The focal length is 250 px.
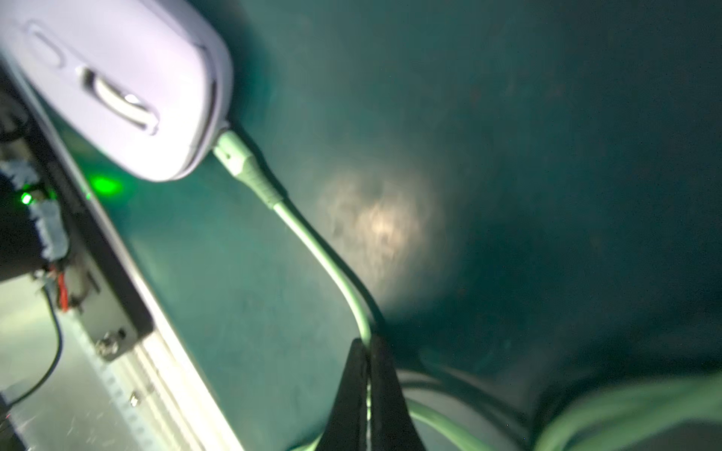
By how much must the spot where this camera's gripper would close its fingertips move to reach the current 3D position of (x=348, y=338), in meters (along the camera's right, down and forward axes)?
(-0.006, -0.001, 0.011)

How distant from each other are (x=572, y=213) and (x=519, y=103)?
0.031 m

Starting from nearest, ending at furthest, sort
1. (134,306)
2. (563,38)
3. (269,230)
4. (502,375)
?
(563,38), (502,375), (269,230), (134,306)

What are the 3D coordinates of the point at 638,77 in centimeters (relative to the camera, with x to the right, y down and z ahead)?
(6.3, -2.8, 5.7)

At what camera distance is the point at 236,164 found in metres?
0.097

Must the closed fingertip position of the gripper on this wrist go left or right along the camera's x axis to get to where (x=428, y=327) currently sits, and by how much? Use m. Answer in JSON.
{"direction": "right", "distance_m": 0.023}

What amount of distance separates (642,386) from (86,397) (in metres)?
0.396

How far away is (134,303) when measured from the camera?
0.509ft

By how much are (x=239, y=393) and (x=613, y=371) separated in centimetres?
16.8

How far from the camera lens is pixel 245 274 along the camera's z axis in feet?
0.396

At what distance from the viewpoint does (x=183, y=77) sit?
0.081m

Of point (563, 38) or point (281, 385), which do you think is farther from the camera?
point (281, 385)

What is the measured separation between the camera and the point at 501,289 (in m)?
0.078

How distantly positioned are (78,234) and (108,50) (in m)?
0.122

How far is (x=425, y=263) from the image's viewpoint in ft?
0.282

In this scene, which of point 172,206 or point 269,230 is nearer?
point 269,230

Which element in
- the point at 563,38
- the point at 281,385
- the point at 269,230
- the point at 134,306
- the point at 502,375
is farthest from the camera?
the point at 134,306

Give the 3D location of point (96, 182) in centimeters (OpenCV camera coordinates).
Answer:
(-16.0, -1.7, 15.2)

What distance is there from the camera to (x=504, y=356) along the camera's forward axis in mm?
82

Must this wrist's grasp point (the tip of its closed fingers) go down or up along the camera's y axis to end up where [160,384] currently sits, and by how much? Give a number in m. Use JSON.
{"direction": "down", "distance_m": 0.062}

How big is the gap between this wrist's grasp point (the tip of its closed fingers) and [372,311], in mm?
16

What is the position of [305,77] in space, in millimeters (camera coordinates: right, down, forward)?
(-19, -43, 87)

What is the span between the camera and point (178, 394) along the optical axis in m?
0.171

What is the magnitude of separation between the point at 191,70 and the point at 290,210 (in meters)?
0.052

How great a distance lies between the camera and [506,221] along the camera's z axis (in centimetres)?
7.4

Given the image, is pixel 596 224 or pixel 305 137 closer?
pixel 596 224

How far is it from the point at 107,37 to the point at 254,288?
0.101 meters
